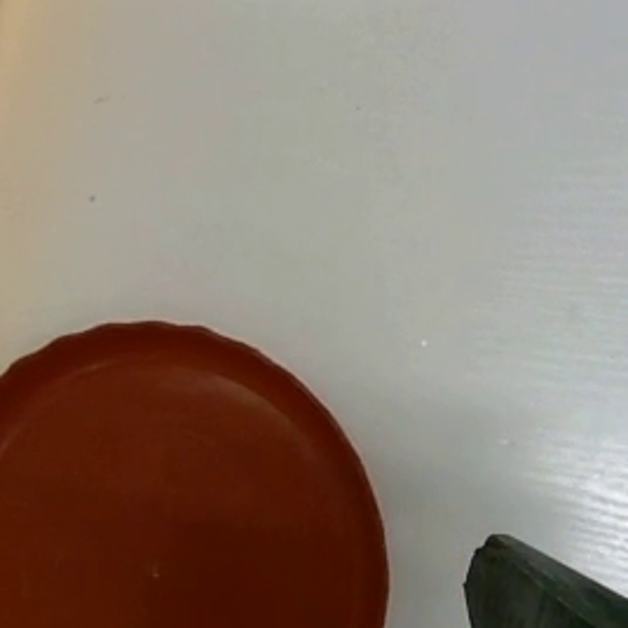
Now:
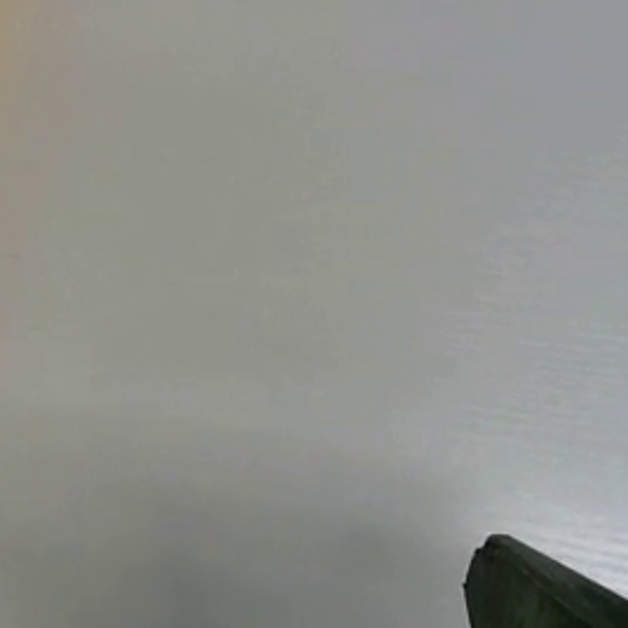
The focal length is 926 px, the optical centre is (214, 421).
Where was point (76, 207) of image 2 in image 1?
[177, 151]
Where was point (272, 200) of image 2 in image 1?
[394, 139]
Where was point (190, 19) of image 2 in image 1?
out of view
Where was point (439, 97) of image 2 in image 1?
[584, 18]
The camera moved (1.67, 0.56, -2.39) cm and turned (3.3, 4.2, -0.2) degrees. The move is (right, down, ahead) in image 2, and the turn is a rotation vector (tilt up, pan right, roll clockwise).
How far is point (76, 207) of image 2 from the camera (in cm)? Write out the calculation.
In image 1: (177, 151)
Lens distortion: small
With the camera's turn undone = (177, 151) rotated by (-3.3, -4.2, 0.2) degrees = (111, 206)
Disparity in x = 111 - 76 = 35 px
Pixels from centre = 111 - 214 = -103 px
Depth = (focal length * move right - pixels from centre * move ahead) / disparity = (926 * 1.67 - (-103) * (-2.39)) / 35 = (1546.42 - 246.17) / 35 = 1300.25 / 35 = 37.1 cm
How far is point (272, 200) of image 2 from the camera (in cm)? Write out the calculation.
In image 1: (394, 139)
Lens distortion: small
With the camera's turn undone = (394, 139) rotated by (-3.3, -4.2, 0.2) degrees = (323, 200)
Disparity in x = 323 - 272 = 51 px
Pixels from centre = 323 - 214 = 109 px
Depth = (focal length * move right - pixels from centre * move ahead) / disparity = (926 * 1.67 - 109 * (-2.39)) / 51 = (1546.42 - (-260.51)) / 51 = 1806.93 / 51 = 35.4 cm
